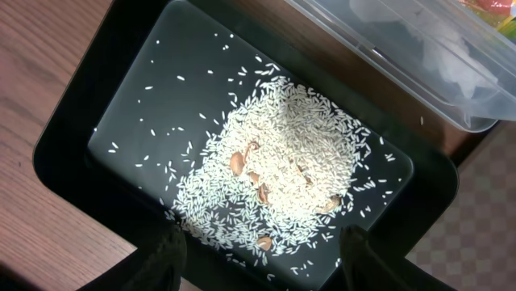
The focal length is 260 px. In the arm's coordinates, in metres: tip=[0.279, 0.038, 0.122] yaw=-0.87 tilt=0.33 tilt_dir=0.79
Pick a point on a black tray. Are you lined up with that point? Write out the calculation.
Black tray: pixel (126, 209)
Going straight down, the gripper lands at: (263, 168)
Error right in the image ≈ -0.116 m
Error up in the image ≈ -0.037 m
Image right, in the arm's axes = (cos(yaw), sin(yaw)) = (cos(-0.87), sin(-0.87)) = (0.645, -0.764)
Image up, in the arm's axes = (-sin(yaw), cos(yaw)) = (0.764, 0.645)
Move = error right · image right + error up · image up = -0.116 · (0.645, -0.764) + (-0.037) · (0.764, 0.645) = (-0.103, 0.065) m
Goal = tip + move = (0.279, 0.038) + (-0.103, 0.065) = (0.176, 0.103) m
Distance to move = √((-0.103)² + 0.065²) = 0.122 m
Lined up (within 0.02 m)? 0.122 ≥ 0.02, so no
